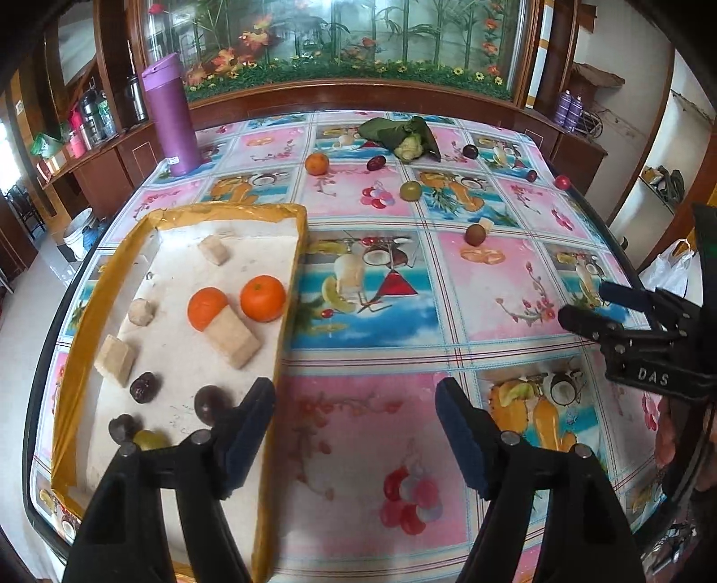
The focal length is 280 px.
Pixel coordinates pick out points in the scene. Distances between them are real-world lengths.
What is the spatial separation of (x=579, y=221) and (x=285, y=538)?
52.8 centimetres

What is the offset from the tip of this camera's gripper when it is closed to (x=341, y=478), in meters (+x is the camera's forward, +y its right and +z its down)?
(0.016, -0.008, 0.069)

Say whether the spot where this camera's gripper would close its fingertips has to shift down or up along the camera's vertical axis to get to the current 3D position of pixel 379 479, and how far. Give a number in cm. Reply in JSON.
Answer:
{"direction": "down", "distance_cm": 7.0}

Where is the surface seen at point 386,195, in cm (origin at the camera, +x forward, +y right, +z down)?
(30.4, 3.8, -13.4)

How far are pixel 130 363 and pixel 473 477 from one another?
24.7 centimetres

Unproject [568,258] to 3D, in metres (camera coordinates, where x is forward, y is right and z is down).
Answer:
(0.263, 0.268, -0.064)

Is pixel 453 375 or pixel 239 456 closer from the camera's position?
pixel 239 456

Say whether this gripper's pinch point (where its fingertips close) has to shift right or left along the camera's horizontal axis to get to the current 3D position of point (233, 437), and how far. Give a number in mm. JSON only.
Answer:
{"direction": "left", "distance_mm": 37}

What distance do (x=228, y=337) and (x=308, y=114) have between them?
18.97 inches

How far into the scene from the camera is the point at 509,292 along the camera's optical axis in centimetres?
22.9

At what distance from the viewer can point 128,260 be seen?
20.1 cm

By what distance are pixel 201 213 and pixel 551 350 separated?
1.160ft

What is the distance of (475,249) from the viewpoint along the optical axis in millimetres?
258

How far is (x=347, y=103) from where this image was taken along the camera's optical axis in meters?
0.95

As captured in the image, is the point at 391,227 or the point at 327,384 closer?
the point at 327,384

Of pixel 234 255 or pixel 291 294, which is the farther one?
pixel 234 255

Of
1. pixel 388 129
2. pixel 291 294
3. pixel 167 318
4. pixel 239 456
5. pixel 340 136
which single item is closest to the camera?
pixel 239 456

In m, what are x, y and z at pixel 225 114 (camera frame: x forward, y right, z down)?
(0.911, -0.579, -0.875)

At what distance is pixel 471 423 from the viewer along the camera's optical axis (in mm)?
79

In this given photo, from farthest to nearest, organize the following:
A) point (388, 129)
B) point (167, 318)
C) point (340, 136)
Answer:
point (340, 136), point (388, 129), point (167, 318)

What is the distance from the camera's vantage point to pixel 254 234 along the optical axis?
253mm

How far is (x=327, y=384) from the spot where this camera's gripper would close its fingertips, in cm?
5.7

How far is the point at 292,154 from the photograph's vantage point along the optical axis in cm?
37.3

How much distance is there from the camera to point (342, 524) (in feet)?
0.42

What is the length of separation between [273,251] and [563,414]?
0.966 feet

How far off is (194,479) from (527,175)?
0.54 metres

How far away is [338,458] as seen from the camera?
6.07 inches
